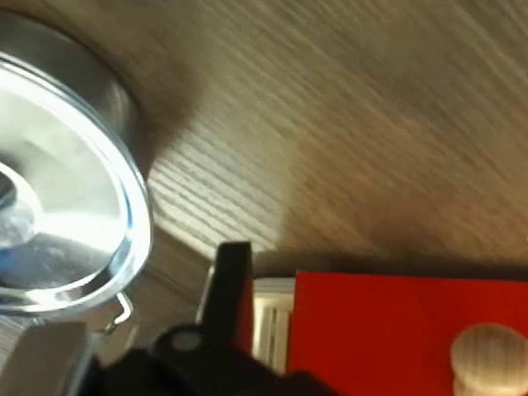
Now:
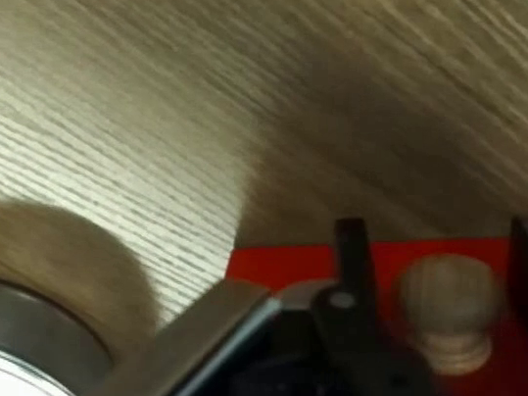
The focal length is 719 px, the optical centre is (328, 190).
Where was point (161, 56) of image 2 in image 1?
out of view
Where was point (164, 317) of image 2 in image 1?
[209, 77]
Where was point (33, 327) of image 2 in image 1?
[72, 68]
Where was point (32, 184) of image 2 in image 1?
out of view
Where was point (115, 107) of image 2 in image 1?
out of view
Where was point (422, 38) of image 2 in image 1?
out of view
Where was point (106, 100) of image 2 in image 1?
out of view
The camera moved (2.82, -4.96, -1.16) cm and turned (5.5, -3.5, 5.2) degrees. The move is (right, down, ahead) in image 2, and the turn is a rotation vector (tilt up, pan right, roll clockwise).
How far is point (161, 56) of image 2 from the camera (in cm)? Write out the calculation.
In image 1: out of view, so can't triangulate
Depth ≈ 17.8 cm
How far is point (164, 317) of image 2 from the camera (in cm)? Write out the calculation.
In image 1: (209, 77)
Lens distortion: small
Without the rotation = (209, 77) rotated by (-5.5, 3.5, -5.2) degrees = (248, 156)
Disparity in y = 156 - 317 = -161 px
Pixels from centre = 156 - 190 = -34 px
Depth = (focal length × move down - pixels from centre × move ahead) / disparity = (719 × (-4.96) - (-34) × (-1.16)) / (-161) = (-3566.24 - 39.44) / (-161) = -3605.68 / (-161) = 22.4 cm
